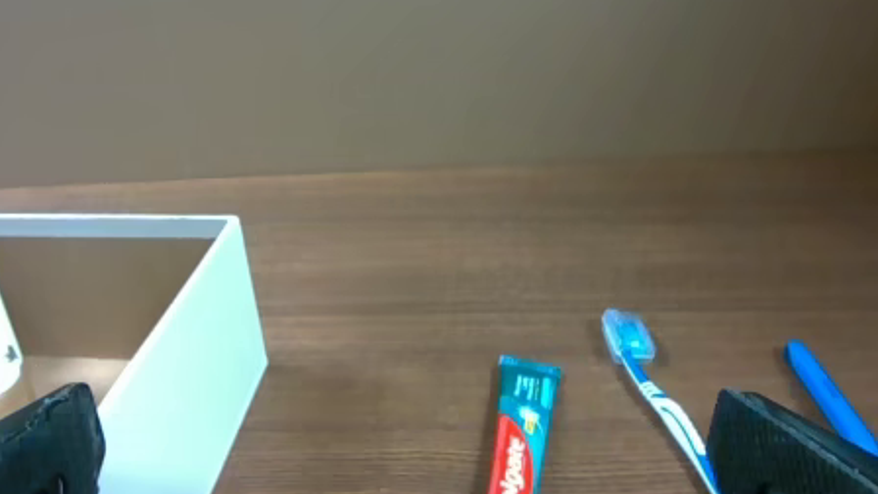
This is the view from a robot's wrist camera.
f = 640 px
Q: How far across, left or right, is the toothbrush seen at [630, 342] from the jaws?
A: Right: 121 millimetres
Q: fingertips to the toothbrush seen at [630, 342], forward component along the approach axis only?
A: Around 230 millimetres
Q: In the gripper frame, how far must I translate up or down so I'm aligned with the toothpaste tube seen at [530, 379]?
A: Down: 171 millimetres
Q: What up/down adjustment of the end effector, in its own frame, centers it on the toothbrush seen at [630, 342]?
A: Down: 168 millimetres
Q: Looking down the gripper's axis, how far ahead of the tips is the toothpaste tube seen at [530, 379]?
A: Around 201 millimetres
